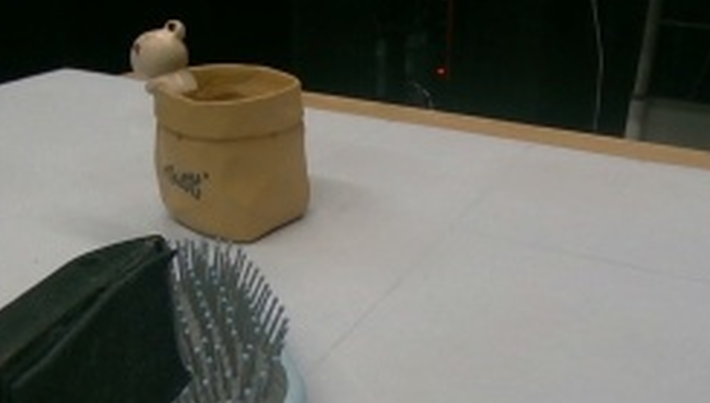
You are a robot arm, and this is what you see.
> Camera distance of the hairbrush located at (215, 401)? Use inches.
The distance between the lens and the hairbrush located at (215, 401) is 7.4 in.
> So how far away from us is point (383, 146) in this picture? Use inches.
Seen from the camera, point (383, 146) lies at a depth of 18.6 in.
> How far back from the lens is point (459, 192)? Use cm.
Measured from the camera, point (459, 192) is 38.6 cm away.
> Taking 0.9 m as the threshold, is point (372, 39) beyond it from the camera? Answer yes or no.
yes
